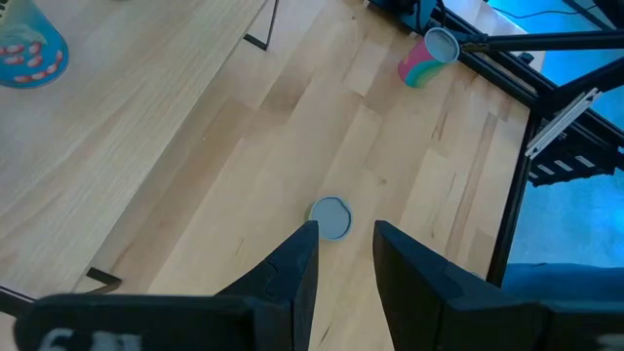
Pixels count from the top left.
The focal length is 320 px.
| the blue can at (33,47) distance (gripper tips) | 298 mm. |
